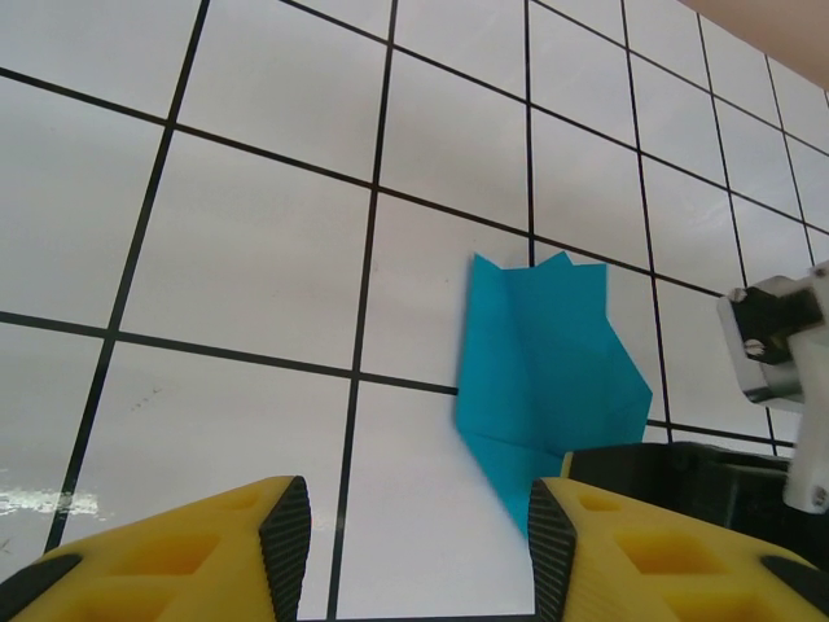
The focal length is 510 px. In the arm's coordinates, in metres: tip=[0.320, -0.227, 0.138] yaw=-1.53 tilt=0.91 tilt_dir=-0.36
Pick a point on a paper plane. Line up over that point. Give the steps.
Paper plane: at (551, 357)
Spot straight below the gripper: (270, 499)
Gap right in the picture ≈ 0.140 m
Gap up in the picture ≈ 0.072 m
Picture right, in the arm's axes = (cos(yaw), sin(yaw)) = (cos(-1.53), sin(-1.53)) = (0.041, -0.999)
Picture up, in the arm's axes = (-sin(yaw), cos(yaw)) = (0.999, 0.041)
Move = gap right * picture right + gap up * picture up = 0.140 * (0.041, -0.999) + 0.072 * (0.999, 0.041) = (0.078, -0.137) m
Target = tip + move = (0.320, -0.227) + (0.078, -0.137) = (0.398, -0.364) m
Distance to move = sqrt(0.078^2 + (-0.137)^2) = 0.158 m
Lined up already (within 0.02 m)? 0.158 >= 0.02, so no
